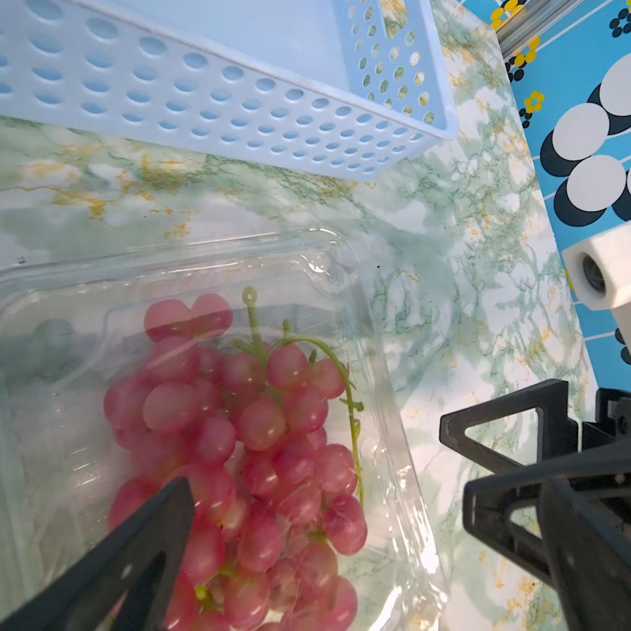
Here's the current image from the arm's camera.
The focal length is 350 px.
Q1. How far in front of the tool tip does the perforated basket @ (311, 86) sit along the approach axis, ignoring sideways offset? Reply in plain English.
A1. The fingertips would draw even with the perforated basket after a forward move of 4.8 in.

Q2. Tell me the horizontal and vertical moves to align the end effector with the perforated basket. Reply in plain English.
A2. Depth aside, aligning with the perforated basket needs a move of 0.8 in to the left and 3.7 in up.

